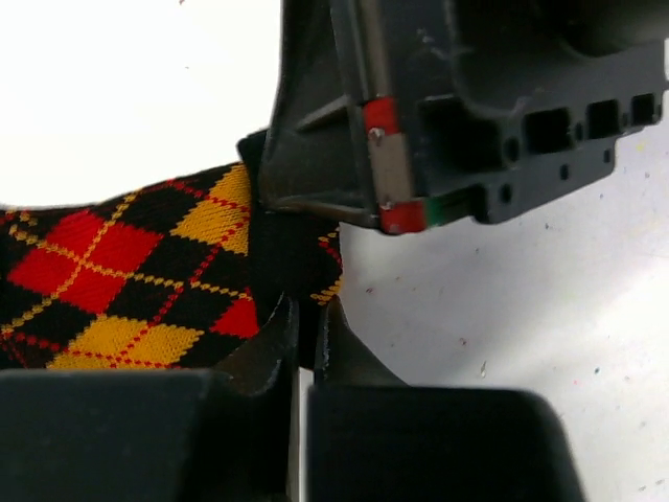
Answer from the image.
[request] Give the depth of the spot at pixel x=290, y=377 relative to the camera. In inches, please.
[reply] It's roughly 3.0 inches from the lens.
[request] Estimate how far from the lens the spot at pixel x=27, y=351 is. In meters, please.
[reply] 0.147 meters, roughly.
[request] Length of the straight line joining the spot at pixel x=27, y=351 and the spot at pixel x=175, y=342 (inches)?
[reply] Estimated: 2.1 inches.
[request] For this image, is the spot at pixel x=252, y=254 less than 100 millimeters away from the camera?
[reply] No
